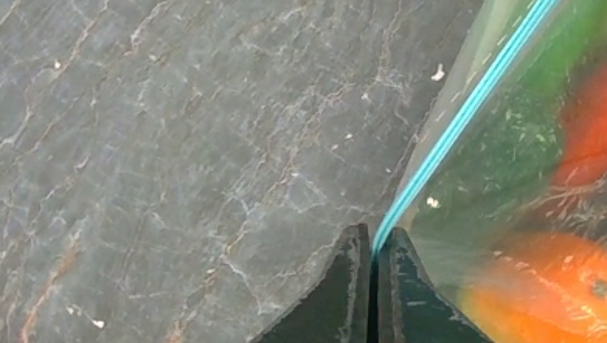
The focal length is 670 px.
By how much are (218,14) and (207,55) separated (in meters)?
0.028

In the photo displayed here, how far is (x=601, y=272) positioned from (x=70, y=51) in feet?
1.313

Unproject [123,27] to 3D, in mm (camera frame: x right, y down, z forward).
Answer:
(-124, -101, 483)

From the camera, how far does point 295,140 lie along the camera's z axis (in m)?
0.419

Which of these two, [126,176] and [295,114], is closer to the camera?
[295,114]

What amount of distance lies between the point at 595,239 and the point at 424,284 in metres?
0.142

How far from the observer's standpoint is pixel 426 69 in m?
0.394

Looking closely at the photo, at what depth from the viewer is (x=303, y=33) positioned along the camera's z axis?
0.429 metres

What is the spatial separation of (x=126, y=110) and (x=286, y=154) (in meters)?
0.124

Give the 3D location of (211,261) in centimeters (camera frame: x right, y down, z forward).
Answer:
(-5.5, 5.6, 42.7)

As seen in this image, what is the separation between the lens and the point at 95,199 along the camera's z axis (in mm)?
468

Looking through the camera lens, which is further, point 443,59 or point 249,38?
point 249,38

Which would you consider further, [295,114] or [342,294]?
[295,114]

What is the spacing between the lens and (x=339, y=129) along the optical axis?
0.409m

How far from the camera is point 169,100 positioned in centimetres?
45.9

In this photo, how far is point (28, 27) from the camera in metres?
0.516

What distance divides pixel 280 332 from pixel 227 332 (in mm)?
336

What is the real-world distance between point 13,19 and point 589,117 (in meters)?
0.454

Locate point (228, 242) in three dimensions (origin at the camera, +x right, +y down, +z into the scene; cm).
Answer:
(-4.5, 4.4, 42.5)

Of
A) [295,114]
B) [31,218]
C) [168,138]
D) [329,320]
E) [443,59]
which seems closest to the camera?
[329,320]

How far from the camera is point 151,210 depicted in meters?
0.450

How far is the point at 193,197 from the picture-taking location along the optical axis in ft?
1.442

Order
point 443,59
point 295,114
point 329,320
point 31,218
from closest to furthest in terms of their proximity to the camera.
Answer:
point 329,320
point 443,59
point 295,114
point 31,218
